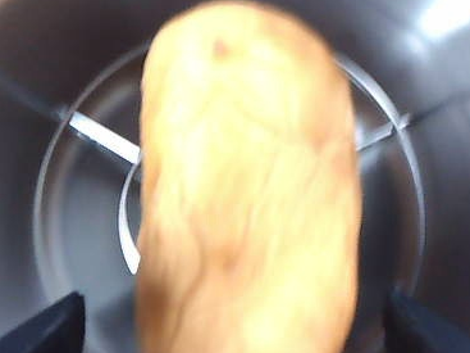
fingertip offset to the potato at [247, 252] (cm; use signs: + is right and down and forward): +0, -2, -1
